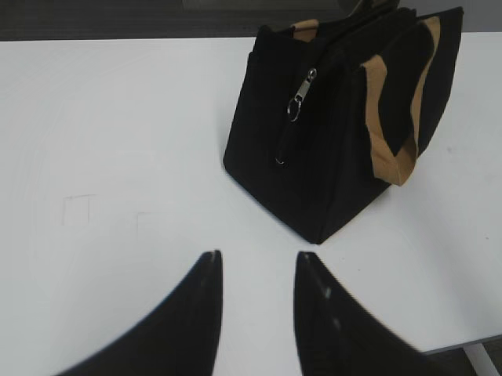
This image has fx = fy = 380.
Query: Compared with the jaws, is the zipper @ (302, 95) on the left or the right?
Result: Relative to the gripper, the zipper @ (302, 95) is on the right.
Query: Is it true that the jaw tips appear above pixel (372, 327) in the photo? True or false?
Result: True.
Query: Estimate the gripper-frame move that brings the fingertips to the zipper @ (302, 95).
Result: The fingertips will meet the zipper @ (302, 95) after a gripper-frame move of 1.4 in right, 1.0 in up and 8.5 in forward.
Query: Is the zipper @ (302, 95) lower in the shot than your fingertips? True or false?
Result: False.
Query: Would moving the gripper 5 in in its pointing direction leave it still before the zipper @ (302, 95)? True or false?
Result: True.
